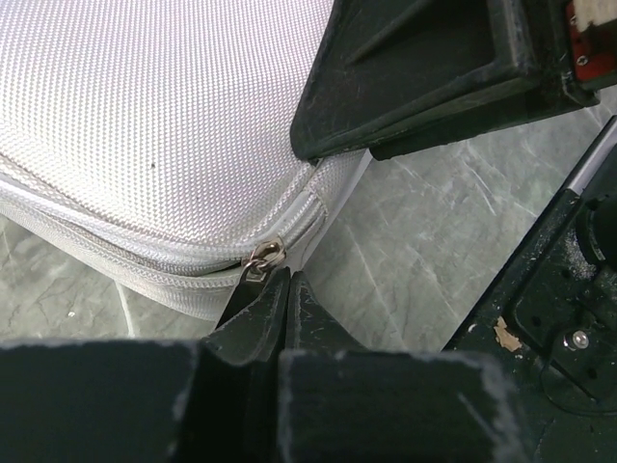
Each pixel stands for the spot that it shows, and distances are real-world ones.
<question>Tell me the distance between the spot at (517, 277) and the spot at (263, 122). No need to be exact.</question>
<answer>~0.19 m</answer>
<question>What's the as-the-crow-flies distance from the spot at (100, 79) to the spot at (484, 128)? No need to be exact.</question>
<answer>~0.14 m</answer>
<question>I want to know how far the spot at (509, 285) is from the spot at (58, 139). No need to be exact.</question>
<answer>~0.24 m</answer>
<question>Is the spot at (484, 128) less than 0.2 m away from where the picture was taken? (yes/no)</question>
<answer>Yes</answer>
